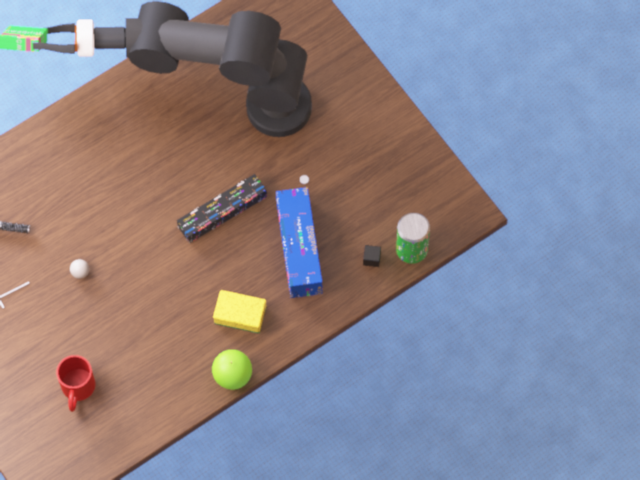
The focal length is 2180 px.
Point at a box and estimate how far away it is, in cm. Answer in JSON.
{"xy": [299, 242], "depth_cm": 449.5}
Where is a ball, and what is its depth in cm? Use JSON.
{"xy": [79, 269], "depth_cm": 450.8}
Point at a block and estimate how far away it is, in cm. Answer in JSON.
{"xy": [372, 256], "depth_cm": 451.9}
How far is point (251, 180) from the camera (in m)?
4.585
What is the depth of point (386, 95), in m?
4.702
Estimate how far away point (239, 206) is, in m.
4.563
